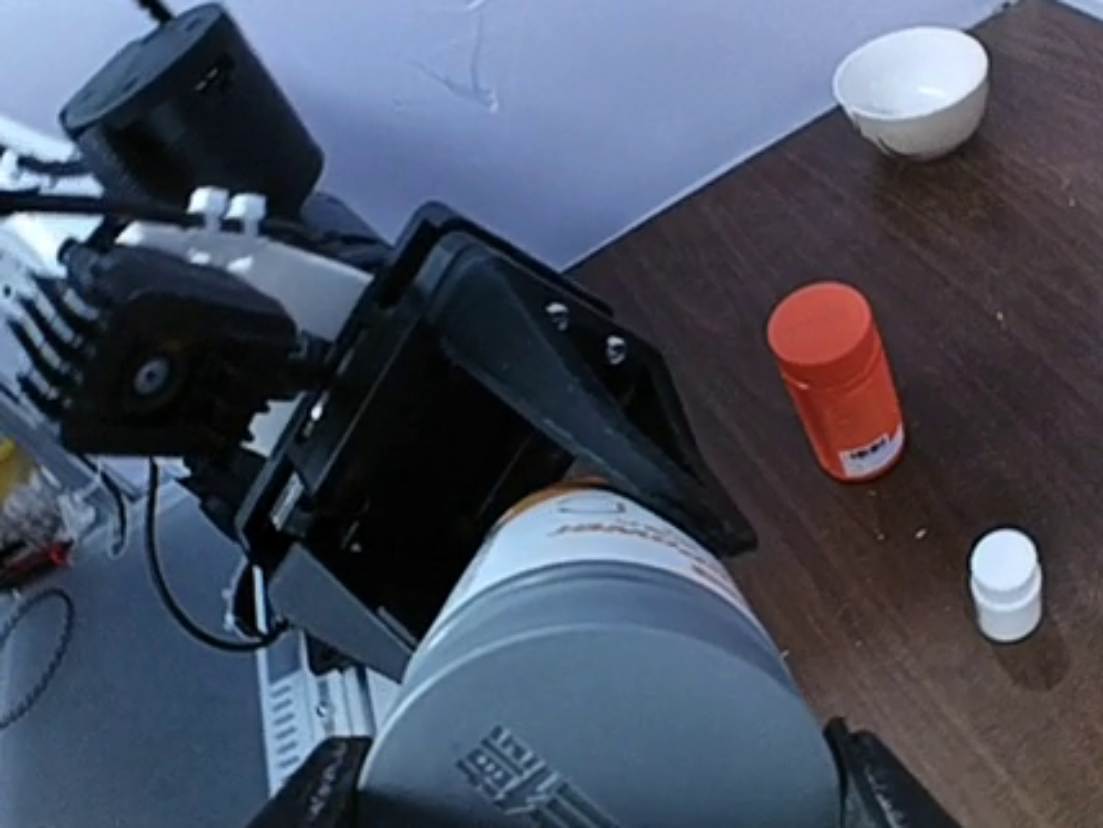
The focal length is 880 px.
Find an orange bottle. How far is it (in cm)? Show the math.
Pixel: (820, 331)
Opposite edges: (795, 400), (888, 362)
Apparent size = sqrt((888 - 795)**2 + (400 - 362)**2) = 100 px
True size ~ 5.0 cm
Depth = focal length * true size / apparent size = 880 * 5.0 / 100 = 44.0 cm
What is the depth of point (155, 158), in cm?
21.6
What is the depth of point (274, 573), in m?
0.19
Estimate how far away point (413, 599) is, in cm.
19.5
